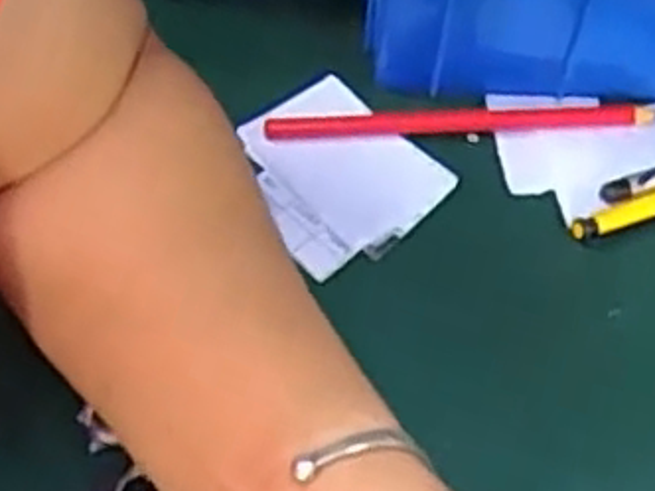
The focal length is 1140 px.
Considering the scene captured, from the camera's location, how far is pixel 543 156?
18.81 inches

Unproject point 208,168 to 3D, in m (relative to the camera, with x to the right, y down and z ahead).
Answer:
(-0.036, -0.024, 0.348)

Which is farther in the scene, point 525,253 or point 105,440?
point 525,253

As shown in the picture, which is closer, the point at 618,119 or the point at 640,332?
the point at 640,332

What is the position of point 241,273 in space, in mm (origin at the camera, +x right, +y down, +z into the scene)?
(-24, 8, 327)

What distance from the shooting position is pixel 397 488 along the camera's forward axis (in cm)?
26.8

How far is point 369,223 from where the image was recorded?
454 millimetres

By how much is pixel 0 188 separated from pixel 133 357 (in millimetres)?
68

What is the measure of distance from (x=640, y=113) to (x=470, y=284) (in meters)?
0.115

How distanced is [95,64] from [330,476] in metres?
0.149

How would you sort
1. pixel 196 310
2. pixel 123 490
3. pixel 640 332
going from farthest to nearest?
pixel 640 332, pixel 123 490, pixel 196 310

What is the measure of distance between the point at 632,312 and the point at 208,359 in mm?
203

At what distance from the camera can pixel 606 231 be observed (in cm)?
45.8

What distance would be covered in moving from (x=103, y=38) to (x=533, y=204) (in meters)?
0.201

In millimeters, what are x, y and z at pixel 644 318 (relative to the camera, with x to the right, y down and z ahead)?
(122, 28, 443)

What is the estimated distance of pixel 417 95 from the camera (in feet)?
1.623

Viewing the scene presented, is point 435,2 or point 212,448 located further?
point 435,2

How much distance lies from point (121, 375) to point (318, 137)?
17.6 centimetres

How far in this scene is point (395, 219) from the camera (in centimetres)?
45.8

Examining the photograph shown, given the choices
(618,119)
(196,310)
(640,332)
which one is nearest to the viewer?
(196,310)

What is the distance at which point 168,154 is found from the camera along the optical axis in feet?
1.136

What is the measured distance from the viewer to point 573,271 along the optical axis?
45.2 centimetres

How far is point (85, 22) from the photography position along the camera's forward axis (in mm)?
339
